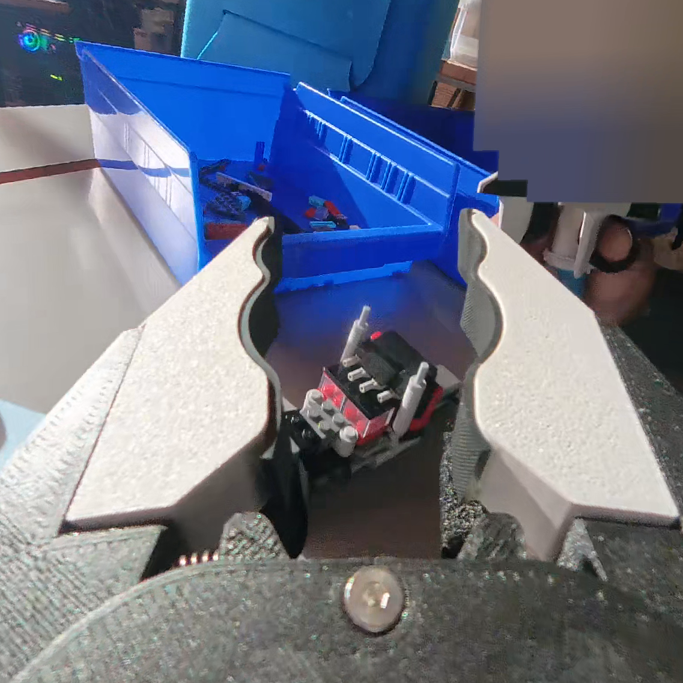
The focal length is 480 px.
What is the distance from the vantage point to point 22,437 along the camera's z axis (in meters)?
0.22

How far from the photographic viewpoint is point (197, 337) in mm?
93

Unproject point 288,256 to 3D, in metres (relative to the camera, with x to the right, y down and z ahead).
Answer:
(-0.033, -0.057, 0.302)

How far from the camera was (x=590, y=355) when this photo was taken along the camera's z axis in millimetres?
84

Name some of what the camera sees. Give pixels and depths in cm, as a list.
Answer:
- tabletop (2, 256): 31.1 cm

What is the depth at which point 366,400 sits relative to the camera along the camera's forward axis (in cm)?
21.2

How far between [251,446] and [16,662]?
0.103 ft

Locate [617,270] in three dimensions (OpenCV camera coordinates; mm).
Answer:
(179, -49, 297)

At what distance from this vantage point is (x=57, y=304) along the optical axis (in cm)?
28.5

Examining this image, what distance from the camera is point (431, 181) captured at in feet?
1.24

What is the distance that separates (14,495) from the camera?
0.233 ft

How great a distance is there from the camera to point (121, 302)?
0.982ft

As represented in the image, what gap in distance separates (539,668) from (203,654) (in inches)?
1.26

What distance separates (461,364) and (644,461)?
0.26 m

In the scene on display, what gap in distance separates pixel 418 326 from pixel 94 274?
22.0 centimetres
